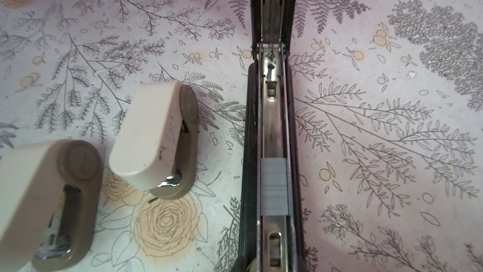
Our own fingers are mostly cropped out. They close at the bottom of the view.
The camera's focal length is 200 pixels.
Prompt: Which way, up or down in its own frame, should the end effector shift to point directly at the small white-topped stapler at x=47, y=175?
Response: up

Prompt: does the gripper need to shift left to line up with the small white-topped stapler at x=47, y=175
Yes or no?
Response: yes

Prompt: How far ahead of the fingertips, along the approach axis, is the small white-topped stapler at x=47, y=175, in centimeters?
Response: 2.4 centimeters

